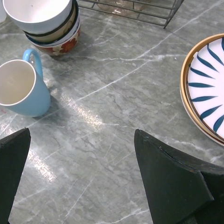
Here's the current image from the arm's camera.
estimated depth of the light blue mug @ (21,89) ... 35.6 centimeters
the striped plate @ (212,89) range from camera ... 29.7 centimeters
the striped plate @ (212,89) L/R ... Right
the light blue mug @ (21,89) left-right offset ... 12.5 centimeters to the left
